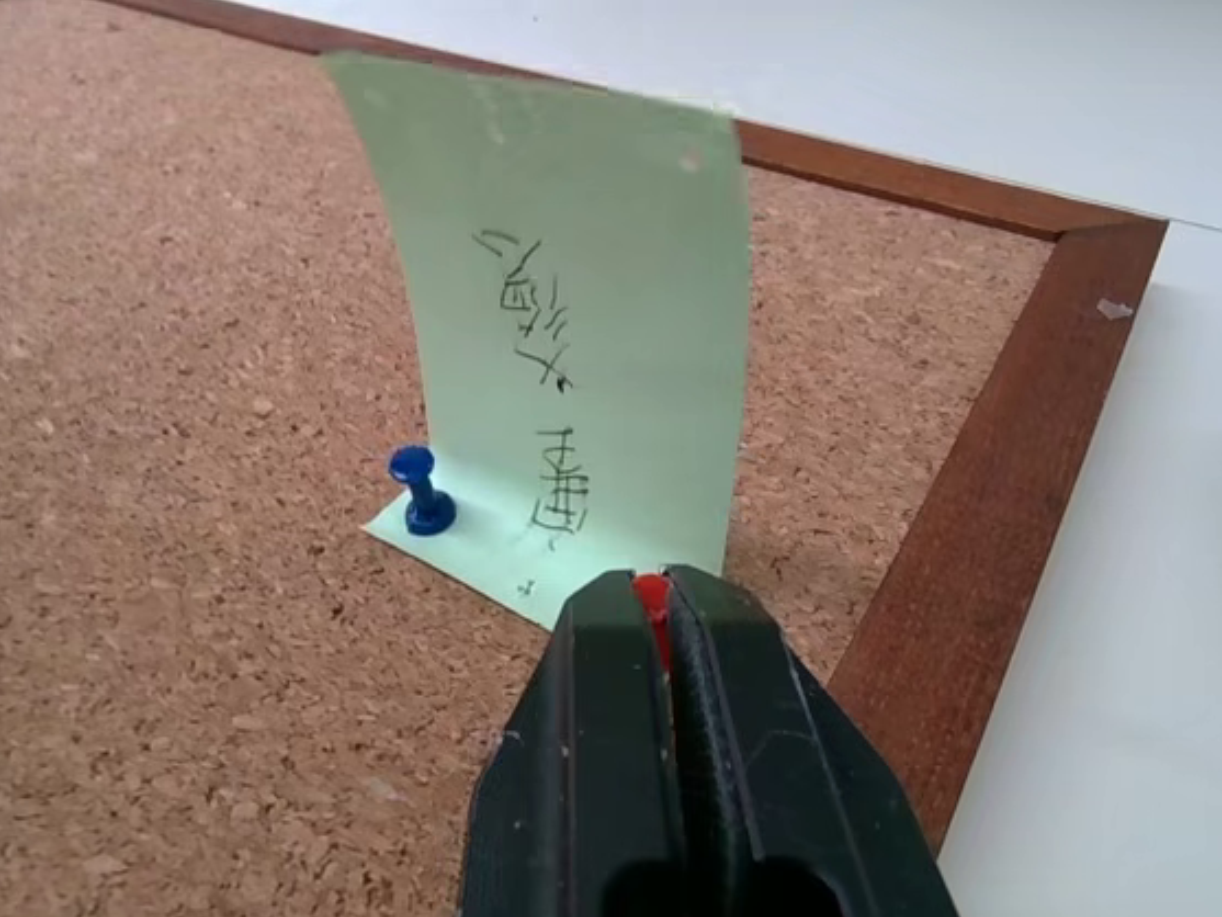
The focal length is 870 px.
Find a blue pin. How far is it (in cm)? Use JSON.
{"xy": [420, 492], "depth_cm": 12.1}
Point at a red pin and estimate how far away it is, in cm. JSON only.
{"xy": [648, 591], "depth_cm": 9.5}
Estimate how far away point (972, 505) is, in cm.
12.5
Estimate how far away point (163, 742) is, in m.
0.10
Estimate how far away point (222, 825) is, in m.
0.10
